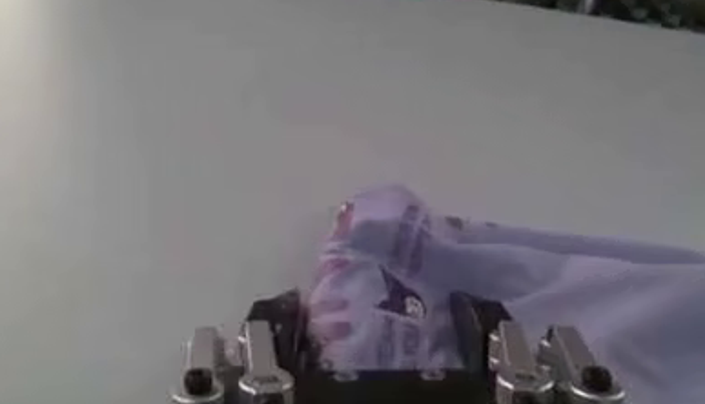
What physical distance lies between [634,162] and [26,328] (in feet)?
1.020

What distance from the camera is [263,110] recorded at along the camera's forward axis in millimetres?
324

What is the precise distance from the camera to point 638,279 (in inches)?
10.32

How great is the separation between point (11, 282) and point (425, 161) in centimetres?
19.5

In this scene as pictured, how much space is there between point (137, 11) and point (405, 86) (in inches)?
7.16

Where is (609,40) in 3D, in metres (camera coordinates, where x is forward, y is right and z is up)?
(0.466, 0.203, 0.127)

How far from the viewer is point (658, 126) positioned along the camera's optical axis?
37.6 centimetres

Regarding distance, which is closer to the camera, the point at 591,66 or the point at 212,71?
the point at 212,71

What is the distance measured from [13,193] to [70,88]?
0.084m

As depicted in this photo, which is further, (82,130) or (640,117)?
(640,117)

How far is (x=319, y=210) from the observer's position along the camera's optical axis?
272 millimetres

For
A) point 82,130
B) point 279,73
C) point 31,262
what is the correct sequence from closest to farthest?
point 31,262 → point 82,130 → point 279,73

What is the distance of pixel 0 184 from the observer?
0.251m

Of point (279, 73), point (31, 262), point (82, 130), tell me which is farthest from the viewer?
point (279, 73)

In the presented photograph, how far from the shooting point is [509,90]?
15.05 inches

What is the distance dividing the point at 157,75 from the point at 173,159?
0.076 metres

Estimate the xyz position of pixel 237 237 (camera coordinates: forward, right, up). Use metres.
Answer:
(0.251, -0.048, -0.015)

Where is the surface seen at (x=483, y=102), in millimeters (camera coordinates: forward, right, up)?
(365, 80, 61)

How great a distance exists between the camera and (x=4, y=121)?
0.925ft

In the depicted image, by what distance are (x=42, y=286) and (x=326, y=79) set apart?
0.200m

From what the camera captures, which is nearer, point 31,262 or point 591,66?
point 31,262

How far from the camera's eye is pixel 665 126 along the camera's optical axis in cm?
37.7

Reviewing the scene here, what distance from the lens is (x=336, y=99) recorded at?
343mm
